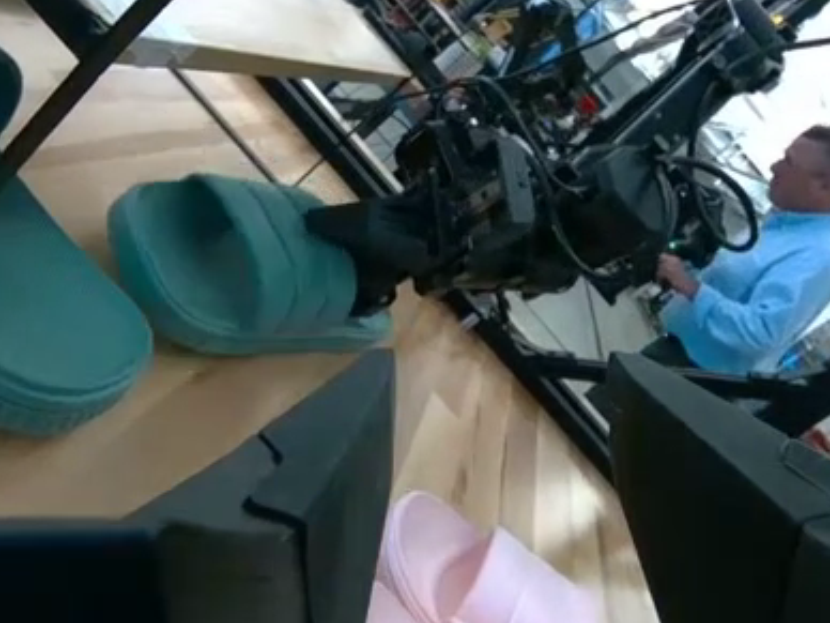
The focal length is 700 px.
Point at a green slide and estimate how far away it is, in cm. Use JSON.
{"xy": [242, 283], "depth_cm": 33.4}
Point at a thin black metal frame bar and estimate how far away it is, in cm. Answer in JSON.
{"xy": [99, 41], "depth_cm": 17.3}
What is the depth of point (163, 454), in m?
0.278
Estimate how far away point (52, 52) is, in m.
0.408
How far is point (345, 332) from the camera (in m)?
0.427
